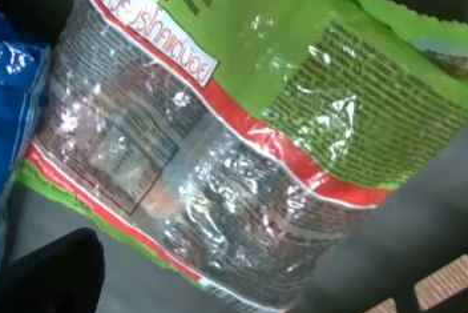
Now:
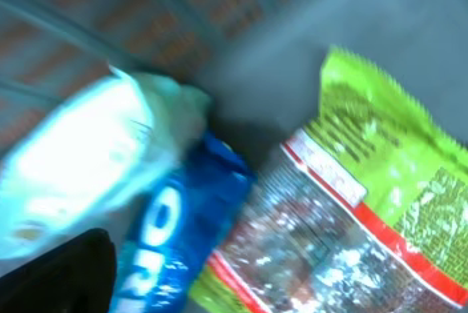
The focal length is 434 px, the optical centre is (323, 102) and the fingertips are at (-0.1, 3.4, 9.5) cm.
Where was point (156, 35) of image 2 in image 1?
out of view
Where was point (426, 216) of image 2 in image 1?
[310, 104]
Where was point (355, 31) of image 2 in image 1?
out of view
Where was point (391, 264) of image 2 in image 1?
[266, 167]
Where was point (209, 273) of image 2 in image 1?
[33, 168]
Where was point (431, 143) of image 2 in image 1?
out of view
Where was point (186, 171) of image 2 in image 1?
out of view
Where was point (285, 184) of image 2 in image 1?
[99, 49]
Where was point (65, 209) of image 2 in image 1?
out of view
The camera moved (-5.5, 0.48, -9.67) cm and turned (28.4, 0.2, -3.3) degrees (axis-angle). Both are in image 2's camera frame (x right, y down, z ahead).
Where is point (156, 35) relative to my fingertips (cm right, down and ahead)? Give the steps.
Match in image 1: out of view, so can't triangulate
Depth: about 18.7 cm
Right of the camera = (x - centre x) * depth / focal length = (156 - 323) * 18.7 / 434 = -7.2 cm
Down from the camera = (y - centre y) * depth / focal length = (35 - 102) * 18.7 / 434 = -2.9 cm
Offset = (right, down, depth) - fingertips = (-7.2, -2.9, 18.7) - (-0.1, 3.4, 9.5) = (-7.1, -6.3, 9.2) cm
Between the fingers? no
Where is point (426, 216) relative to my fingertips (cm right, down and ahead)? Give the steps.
Match in image 1: (310, 104)
Lens distortion: small
Without the rotation = (310, 104) rotated by (-28.4, -0.2, 3.3) degrees = (300, 338)
Disparity in x = 300 - 426 = -126 px
Pixels from centre = 300 - 323 = -23 px
Depth = (focal length * move right - pixels from centre * move ahead) / disparity = (434 * (-5.5) - (-23) * (-9.67)) / (-126) = (-2387 - 222.41) / (-126) = -2609.41 / (-126) = 20.7 cm
Right of the camera = (x - centre x) * depth / focal length = (426 - 323) * 20.7 / 434 = 4.9 cm
Down from the camera = (y - centre y) * depth / focal length = (216 - 102) * 20.7 / 434 = 5.4 cm
Offset = (right, down, depth) - fingertips = (4.9, 5.4, 20.7) - (-0.1, 3.4, 9.5) = (5.0, 2.0, 11.2) cm
Between the fingers? no
